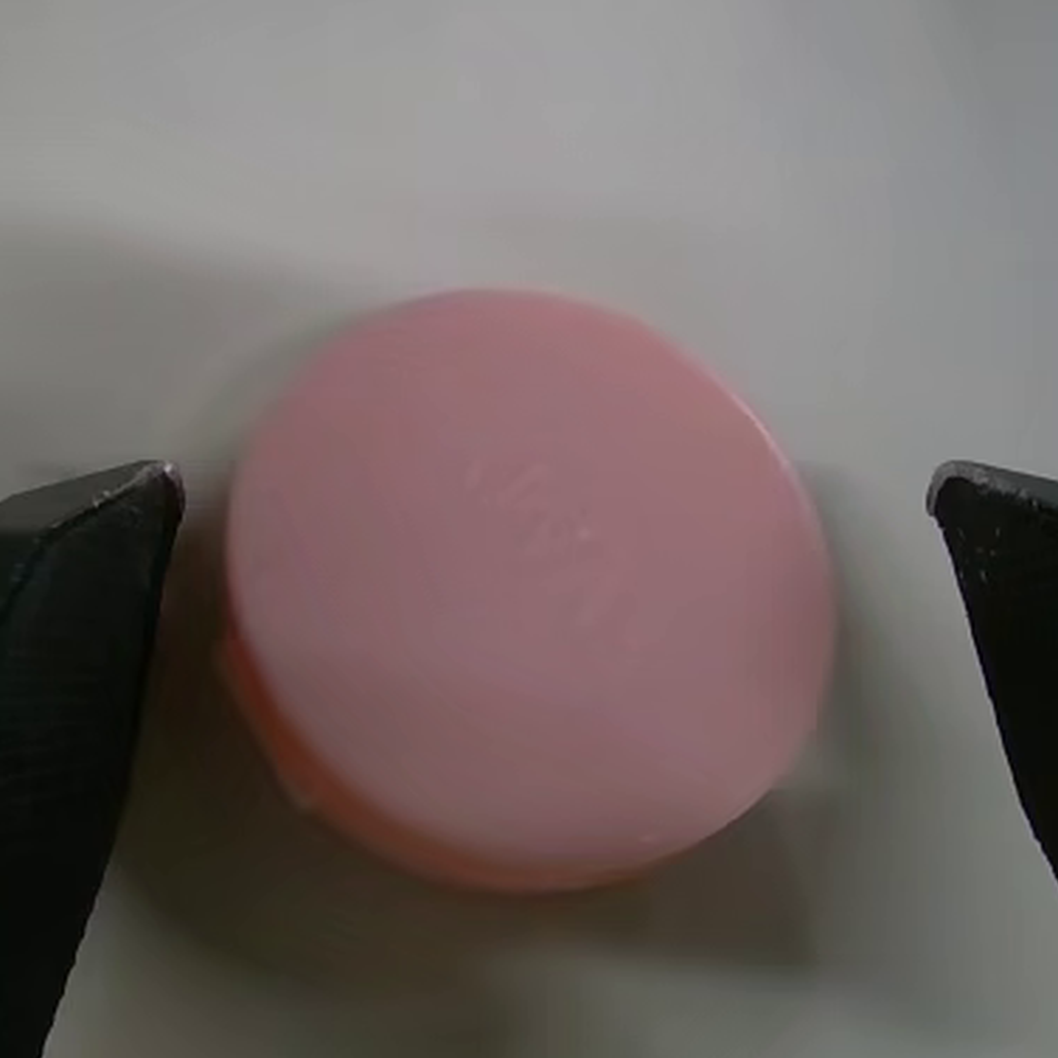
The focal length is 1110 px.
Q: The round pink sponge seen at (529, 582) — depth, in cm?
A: Roughly 8.9 centimeters.
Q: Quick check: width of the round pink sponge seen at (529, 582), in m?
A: 0.051 meters or so.
